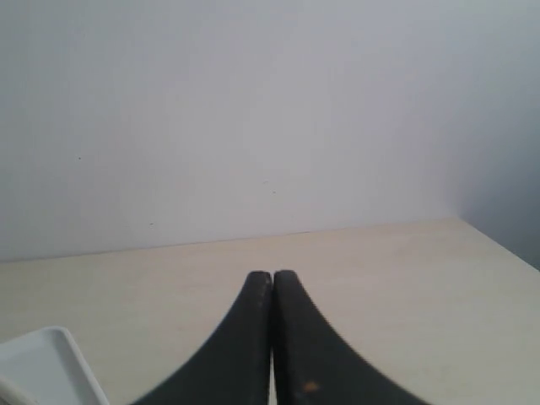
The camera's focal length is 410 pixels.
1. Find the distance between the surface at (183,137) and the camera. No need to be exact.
Approx. 25 in
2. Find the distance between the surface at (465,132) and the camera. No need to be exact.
Approx. 27 in
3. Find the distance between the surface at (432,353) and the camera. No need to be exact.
Approx. 17 in
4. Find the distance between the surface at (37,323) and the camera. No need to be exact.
Approx. 21 in
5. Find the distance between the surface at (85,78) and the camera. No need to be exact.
Approx. 23 in
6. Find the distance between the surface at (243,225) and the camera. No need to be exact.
Approx. 28 in
